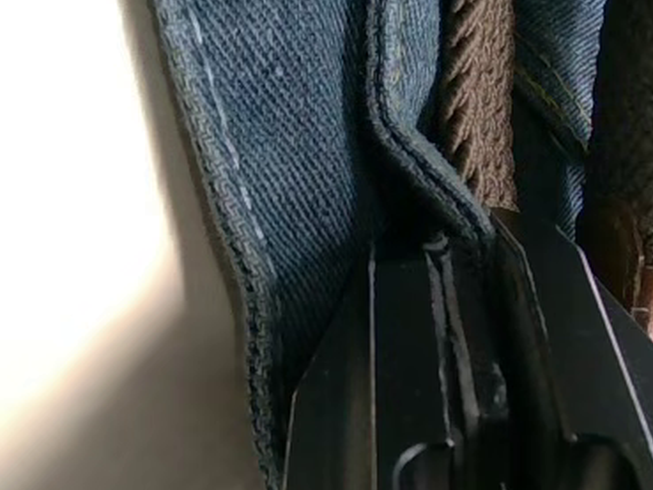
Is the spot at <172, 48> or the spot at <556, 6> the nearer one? The spot at <172, 48>.
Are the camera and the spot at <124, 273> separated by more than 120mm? No.
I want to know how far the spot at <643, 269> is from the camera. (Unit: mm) Approx. 90mm.
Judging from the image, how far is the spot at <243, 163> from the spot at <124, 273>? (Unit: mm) Approx. 18mm.
